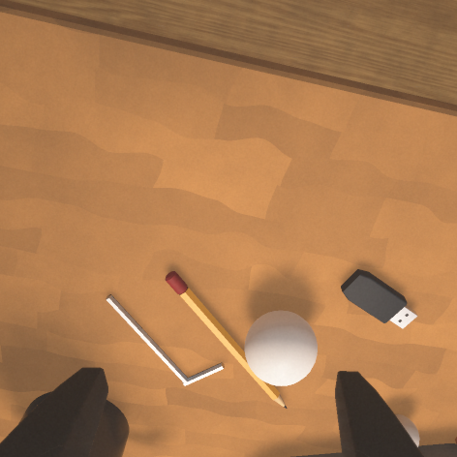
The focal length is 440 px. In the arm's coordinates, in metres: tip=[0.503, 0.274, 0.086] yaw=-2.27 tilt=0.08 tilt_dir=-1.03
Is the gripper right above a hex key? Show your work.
Hex key: pixel (158, 349)
Going straight down, the gripper lands at: (234, 229)
Error right in the picture: about -0.046 m
Error up in the picture: about -0.079 m
Picture right, in the arm's axes = (cos(yaw), sin(yaw)) = (cos(-2.27), sin(-2.27)) = (-0.644, -0.765)
Picture up, in the arm's axes = (-sin(yaw), cos(yaw)) = (0.765, -0.644)
Move = error right * picture right + error up * picture up = -0.046 * (-0.644, -0.765) + (-0.079) * (0.765, -0.644) = (-0.031, 0.086) m
New position = tip + move = (0.503, 0.274) + (-0.031, 0.086) = (0.472, 0.360) m
Length of the move = sqrt((-0.031)^2 + 0.086^2) = 0.091 m
Lined up (within 0.02 m)? 0.091 >= 0.02, so no
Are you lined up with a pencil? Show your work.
Pencil: pixel (219, 331)
Going straight down, the gripper lands at: (234, 229)
Error right in the picture: about -0.009 m
Error up in the picture: about -0.062 m
Picture right, in the arm's axes = (cos(yaw), sin(yaw)) = (cos(-2.27), sin(-2.27)) = (-0.644, -0.765)
Picture up, in the arm's axes = (-sin(yaw), cos(yaw)) = (0.765, -0.644)
Move = error right * picture right + error up * picture up = -0.009 * (-0.644, -0.765) + (-0.062) * (0.765, -0.644) = (-0.042, 0.047) m
New position = tip + move = (0.503, 0.274) + (-0.042, 0.047) = (0.461, 0.321) m
Length of the move = sqrt((-0.042)^2 + 0.047^2) = 0.063 m
Lined up (within 0.02 m)? 0.063 >= 0.02, so no
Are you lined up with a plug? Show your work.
Plug: pixel (378, 298)
Going straight down, the gripper lands at: (234, 229)
Error right in the picture: about 0.079 m
Error up in the picture: about -0.038 m
Picture right, in the arm's axes = (cos(yaw), sin(yaw)) = (cos(-2.27), sin(-2.27)) = (-0.644, -0.765)
Picture up, in the arm's axes = (-sin(yaw), cos(yaw)) = (0.765, -0.644)
Move = error right * picture right + error up * picture up = 0.079 * (-0.644, -0.765) + (-0.038) * (0.765, -0.644) = (-0.080, -0.036) m
New position = tip + move = (0.503, 0.274) + (-0.080, -0.036) = (0.423, 0.238) m
Length of the move = sqrt((-0.080)^2 + (-0.036)^2) = 0.088 m
Lined up (within 0.02 m)? 0.088 >= 0.02, so no
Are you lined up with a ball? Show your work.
Ball: pixel (281, 348)
Going straight down, the gripper lands at: (234, 229)
Error right in the picture: about 0.024 m
Error up in the picture: about -0.049 m
Picture right, in the arm's axes = (cos(yaw), sin(yaw)) = (cos(-2.27), sin(-2.27)) = (-0.644, -0.765)
Picture up, in the arm's axes = (-sin(yaw), cos(yaw)) = (0.765, -0.644)
Move = error right * picture right + error up * picture up = 0.024 * (-0.644, -0.765) + (-0.049) * (0.765, -0.644) = (-0.053, 0.013) m
New position = tip + move = (0.503, 0.274) + (-0.053, 0.013) = (0.450, 0.287) m
Length of the move = sqrt((-0.053)^2 + 0.013^2) = 0.055 m
Lined up (within 0.02 m)? 0.055 >= 0.02, so no
